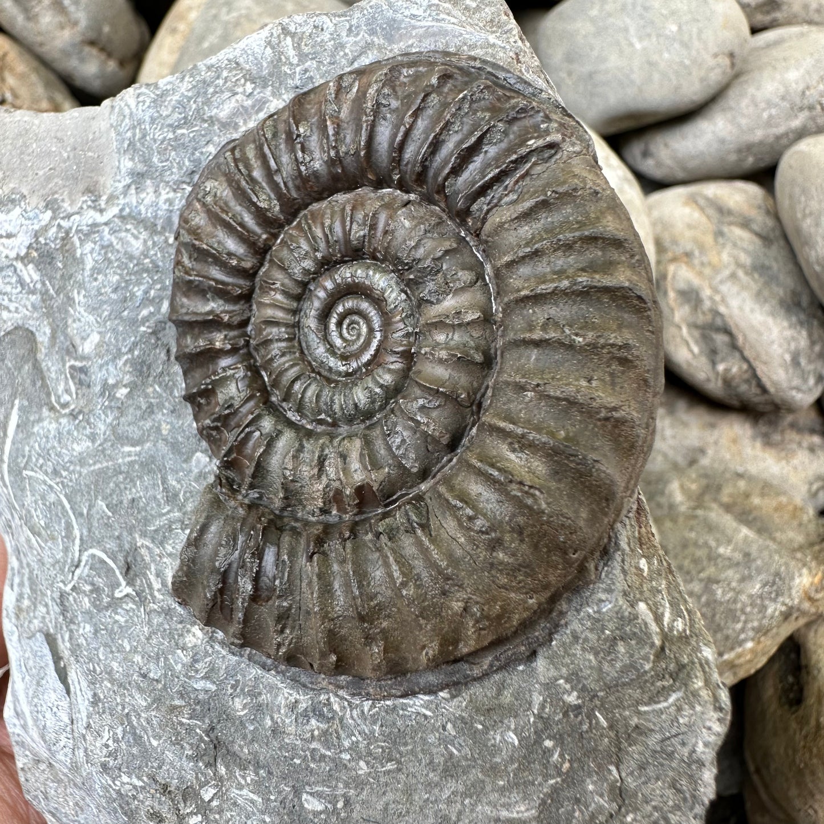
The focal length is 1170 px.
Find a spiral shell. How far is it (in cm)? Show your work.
Location: (407, 370)
Opposite edges: (362, 677), (451, 59)
Size in the image = sqrt((451 - 362)^2 + (677 - 59)^2) = 624 px
Real size: about 8.3 cm
Depth = focal length * real size / size in the image = 1170 * 8.3 / 624 = 15.6 cm
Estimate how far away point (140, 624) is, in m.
0.18
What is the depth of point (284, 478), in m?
0.16
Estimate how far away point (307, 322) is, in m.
0.16
